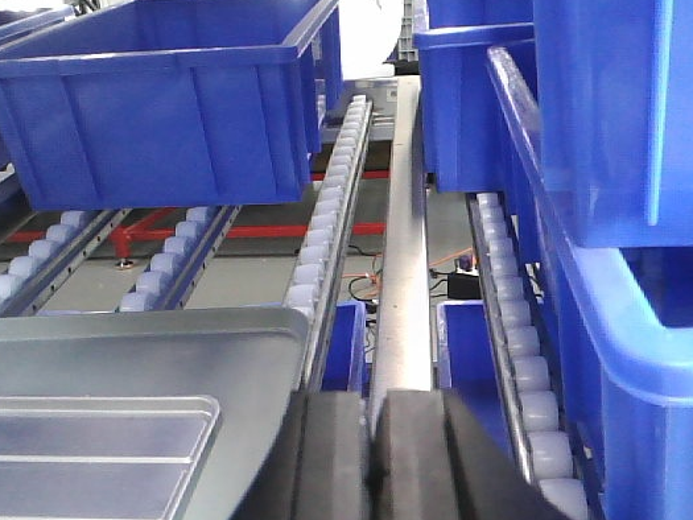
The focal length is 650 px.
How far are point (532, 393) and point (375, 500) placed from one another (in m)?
0.37

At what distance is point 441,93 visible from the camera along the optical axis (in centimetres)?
65.6

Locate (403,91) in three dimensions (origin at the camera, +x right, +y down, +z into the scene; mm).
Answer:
(98, -289, 1111)

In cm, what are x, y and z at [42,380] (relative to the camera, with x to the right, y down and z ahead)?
(-20.4, 8.2, 44.9)

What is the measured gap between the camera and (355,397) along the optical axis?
105mm

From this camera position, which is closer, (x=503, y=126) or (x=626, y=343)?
(x=626, y=343)

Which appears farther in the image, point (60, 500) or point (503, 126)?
point (503, 126)

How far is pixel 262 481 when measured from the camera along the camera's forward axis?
0.293ft

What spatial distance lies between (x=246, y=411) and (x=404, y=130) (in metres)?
0.63

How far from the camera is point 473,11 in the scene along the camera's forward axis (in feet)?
3.30

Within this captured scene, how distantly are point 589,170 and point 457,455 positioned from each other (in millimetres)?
196

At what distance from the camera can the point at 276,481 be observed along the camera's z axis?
8.8cm

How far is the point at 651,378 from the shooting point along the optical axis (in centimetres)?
19.0

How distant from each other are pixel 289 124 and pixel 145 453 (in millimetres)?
406

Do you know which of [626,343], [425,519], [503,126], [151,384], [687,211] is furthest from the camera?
[503,126]

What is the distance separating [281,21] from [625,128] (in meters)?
0.81

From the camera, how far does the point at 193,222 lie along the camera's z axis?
0.79 m

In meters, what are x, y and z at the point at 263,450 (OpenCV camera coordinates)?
(-0.046, 0.106, 0.366)

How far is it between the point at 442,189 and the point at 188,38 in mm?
473

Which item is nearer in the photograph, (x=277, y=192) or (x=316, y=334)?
(x=316, y=334)

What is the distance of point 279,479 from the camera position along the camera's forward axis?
89 mm

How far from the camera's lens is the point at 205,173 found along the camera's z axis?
2.324 feet

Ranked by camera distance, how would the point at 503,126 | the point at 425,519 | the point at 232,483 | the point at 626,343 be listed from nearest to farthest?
the point at 425,519
the point at 626,343
the point at 232,483
the point at 503,126
